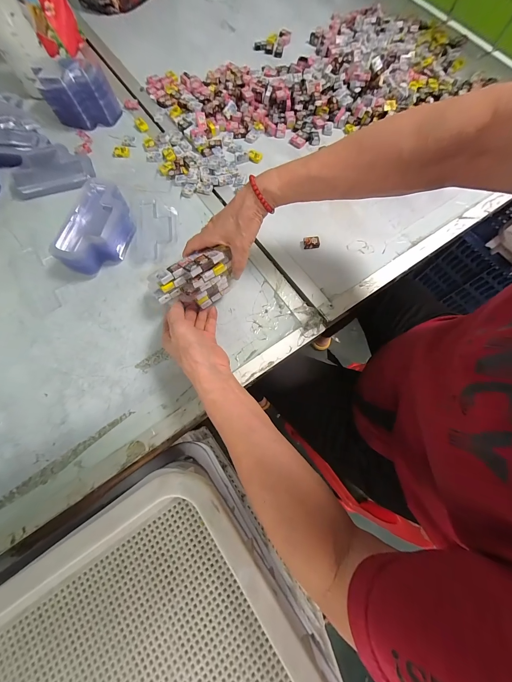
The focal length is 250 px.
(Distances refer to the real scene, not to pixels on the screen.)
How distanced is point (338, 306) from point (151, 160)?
0.439 meters

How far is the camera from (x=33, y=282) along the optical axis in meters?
0.397

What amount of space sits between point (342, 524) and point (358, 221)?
0.428 metres

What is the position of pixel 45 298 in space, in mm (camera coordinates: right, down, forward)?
(-325, -65, 391)

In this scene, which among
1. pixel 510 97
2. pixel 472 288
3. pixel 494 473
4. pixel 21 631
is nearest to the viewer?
pixel 494 473

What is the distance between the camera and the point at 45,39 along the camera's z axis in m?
0.554

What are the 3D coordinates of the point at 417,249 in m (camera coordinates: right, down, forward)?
(0.267, -0.152, 0.422)

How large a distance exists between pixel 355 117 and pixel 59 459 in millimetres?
771

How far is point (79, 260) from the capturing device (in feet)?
1.187

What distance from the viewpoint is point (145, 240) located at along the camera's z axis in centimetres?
42.2

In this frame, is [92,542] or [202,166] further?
[202,166]

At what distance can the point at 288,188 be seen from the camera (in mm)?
284

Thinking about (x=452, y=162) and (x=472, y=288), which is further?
(x=472, y=288)

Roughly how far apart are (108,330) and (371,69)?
2.302ft

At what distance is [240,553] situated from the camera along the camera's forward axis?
23.3 cm

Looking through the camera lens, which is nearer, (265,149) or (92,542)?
(92,542)

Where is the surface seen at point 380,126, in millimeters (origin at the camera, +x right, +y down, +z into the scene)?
(117, -201, 239)

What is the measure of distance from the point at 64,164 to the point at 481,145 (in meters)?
0.592

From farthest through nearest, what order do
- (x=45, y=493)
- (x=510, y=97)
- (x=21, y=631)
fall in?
(x=45, y=493) > (x=21, y=631) > (x=510, y=97)

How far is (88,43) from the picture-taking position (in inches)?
23.39

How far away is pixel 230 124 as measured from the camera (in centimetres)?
49.9

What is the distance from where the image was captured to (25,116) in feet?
1.506

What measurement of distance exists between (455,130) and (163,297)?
338 mm
